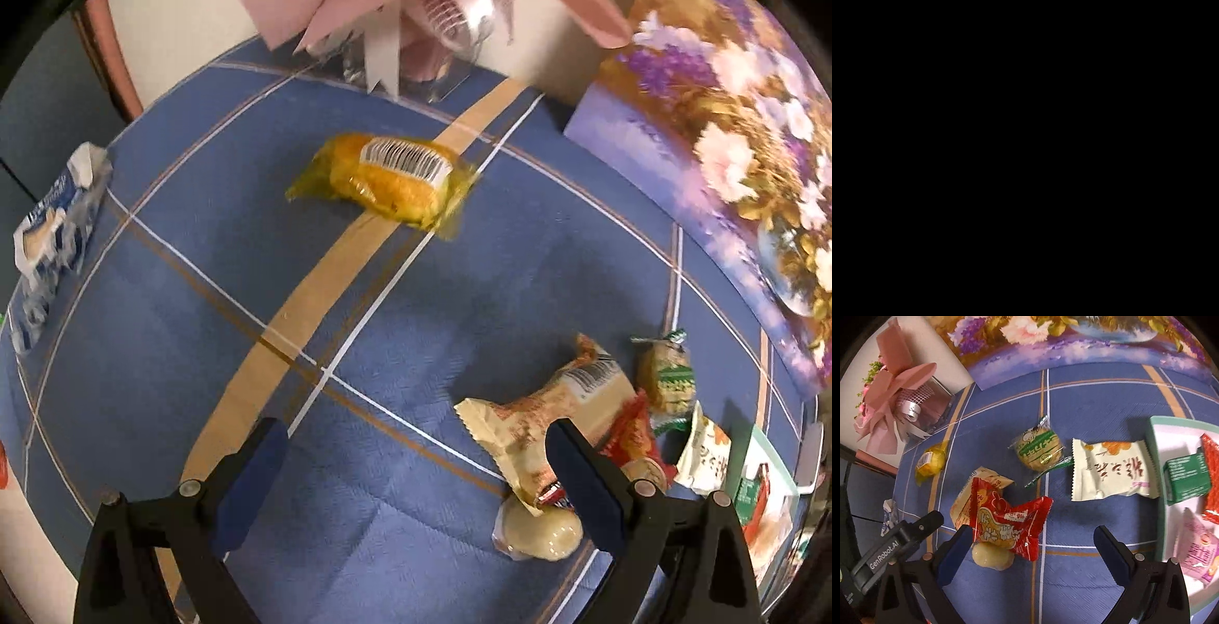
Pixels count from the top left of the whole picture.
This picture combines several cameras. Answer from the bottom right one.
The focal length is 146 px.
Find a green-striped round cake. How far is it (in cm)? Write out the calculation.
Location: (1041, 450)
Edge pixels: (1022, 462), (1057, 435)
Apparent span = √((1057 − 1022)² + (462 − 435)²) = 44 px
Real span ≈ 4.8 cm
Distance from the camera = focal length × real span / apparent span = 146 × 4.8 / 44 = 15.9 cm
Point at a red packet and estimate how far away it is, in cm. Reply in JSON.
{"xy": [1006, 526], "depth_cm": 11.5}
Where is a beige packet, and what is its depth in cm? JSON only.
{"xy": [963, 504], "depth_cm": 14.5}
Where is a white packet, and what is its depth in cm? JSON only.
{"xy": [1112, 471], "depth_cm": 12.0}
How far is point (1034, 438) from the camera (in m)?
0.16
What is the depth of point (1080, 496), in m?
0.13
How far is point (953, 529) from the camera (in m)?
0.20
